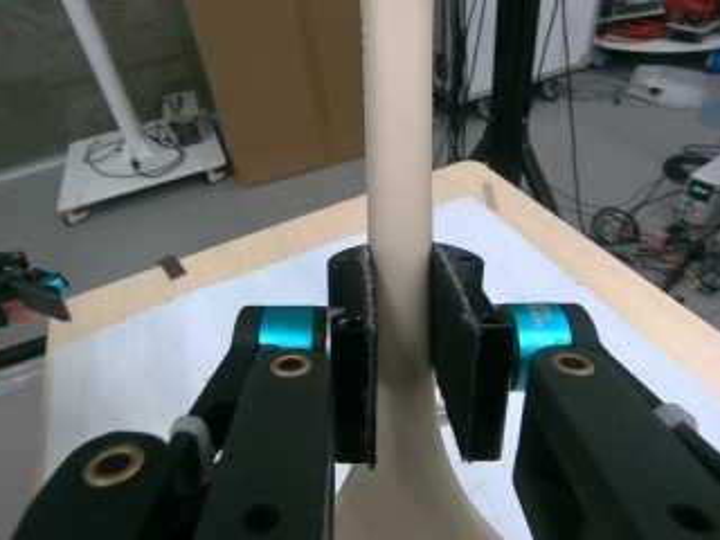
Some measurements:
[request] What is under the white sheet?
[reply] A light wooden table
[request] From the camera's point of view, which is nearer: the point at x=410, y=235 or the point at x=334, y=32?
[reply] The point at x=410, y=235
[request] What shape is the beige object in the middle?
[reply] It is a long, narrow shaft that flares out wider at the bottom.
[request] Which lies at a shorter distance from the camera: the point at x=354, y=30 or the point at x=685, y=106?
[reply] The point at x=354, y=30
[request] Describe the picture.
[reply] A black gripper with blue-teal parts holds a beige, long-stemmed object above a wooden table covered with a white sheet, in a room with cables and equipment on the floor.
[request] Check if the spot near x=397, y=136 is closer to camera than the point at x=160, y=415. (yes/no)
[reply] Yes
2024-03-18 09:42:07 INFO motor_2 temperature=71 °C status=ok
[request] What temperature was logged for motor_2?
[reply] The logged temperature for motor_2 was 71 °C.
